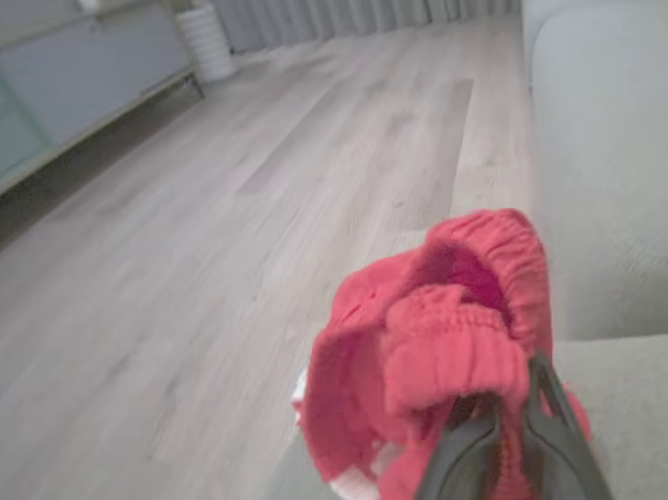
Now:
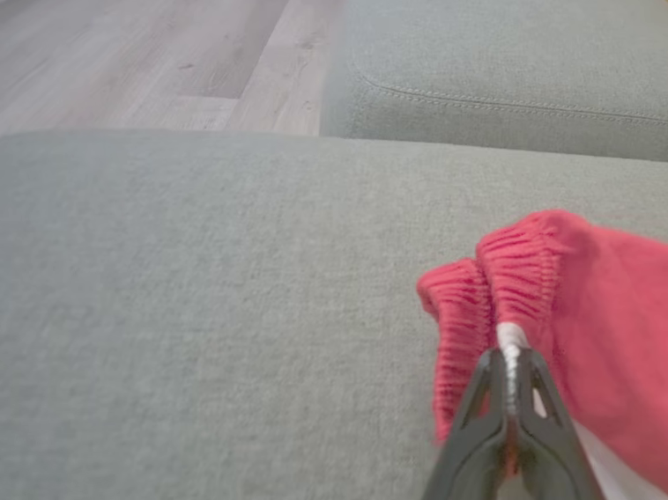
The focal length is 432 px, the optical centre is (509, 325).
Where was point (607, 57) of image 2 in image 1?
out of view
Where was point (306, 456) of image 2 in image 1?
out of view
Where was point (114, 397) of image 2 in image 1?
out of view
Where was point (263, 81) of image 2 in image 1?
[461, 206]
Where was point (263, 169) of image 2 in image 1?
[647, 425]
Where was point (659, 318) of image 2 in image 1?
out of view
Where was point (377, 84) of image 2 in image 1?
[649, 253]
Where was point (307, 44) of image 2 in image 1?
[489, 163]
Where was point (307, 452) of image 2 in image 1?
out of view
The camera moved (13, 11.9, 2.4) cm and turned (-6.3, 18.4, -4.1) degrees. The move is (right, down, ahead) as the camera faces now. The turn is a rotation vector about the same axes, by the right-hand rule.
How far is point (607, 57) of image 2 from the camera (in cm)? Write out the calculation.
Same point in image 1: out of view, so can't triangulate
Depth by eye ≈ 47.1 cm
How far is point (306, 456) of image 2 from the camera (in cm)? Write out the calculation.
Same point in image 1: out of view, so can't triangulate
Depth by eye ≈ 13.7 cm
